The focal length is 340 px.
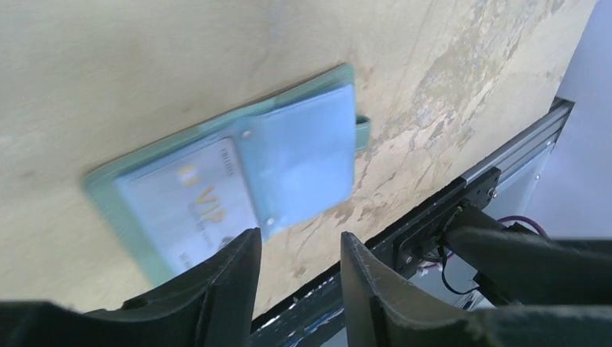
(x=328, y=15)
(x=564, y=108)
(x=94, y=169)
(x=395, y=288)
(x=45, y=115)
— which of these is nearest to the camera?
(x=395, y=288)

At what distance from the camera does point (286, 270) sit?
0.29 m

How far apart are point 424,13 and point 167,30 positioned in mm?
170

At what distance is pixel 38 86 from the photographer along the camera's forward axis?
0.13 metres

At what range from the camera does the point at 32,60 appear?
12.4 centimetres

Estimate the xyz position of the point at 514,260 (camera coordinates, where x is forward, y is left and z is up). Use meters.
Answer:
(0.158, -0.101, -0.042)

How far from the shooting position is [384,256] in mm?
384

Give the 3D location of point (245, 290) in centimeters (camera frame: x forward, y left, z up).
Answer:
(10.8, 1.9, -3.8)

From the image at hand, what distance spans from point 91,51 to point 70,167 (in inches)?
1.99

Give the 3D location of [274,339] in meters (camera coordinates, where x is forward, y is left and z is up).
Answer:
(0.325, 0.030, -0.161)

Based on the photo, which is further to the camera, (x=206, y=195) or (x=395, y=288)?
(x=206, y=195)

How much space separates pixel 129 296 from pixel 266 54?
16.1 centimetres

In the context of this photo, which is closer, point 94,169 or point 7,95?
point 7,95

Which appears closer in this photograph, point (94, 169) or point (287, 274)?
point (94, 169)

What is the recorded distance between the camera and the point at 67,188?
0.15 m

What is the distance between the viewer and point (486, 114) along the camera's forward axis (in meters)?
0.37

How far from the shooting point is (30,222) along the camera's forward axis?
150mm

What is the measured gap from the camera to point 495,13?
28.0 cm

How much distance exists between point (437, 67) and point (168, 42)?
20.8cm

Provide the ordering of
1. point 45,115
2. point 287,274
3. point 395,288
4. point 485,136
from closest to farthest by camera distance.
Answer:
1. point 395,288
2. point 45,115
3. point 287,274
4. point 485,136

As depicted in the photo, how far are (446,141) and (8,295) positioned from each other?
349mm

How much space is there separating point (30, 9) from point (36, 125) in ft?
0.14

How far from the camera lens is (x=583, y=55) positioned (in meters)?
0.48
